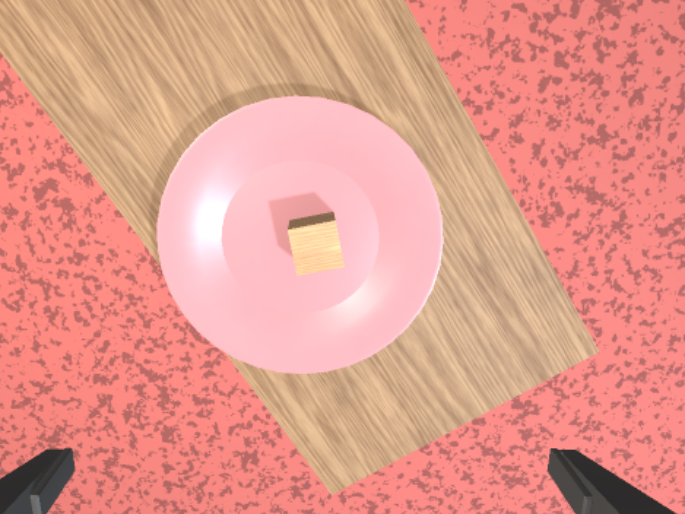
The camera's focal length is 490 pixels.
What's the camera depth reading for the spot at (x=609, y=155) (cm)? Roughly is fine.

41 centimeters

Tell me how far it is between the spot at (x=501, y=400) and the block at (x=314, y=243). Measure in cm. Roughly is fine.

24 centimeters

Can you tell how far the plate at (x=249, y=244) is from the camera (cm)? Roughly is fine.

41 centimeters

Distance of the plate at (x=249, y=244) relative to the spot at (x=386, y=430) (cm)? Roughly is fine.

22 centimeters

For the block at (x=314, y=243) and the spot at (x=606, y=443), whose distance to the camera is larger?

the spot at (x=606, y=443)

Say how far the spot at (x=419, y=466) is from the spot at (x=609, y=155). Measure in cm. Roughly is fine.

33 centimeters

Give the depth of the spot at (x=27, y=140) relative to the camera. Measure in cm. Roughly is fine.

38 centimeters

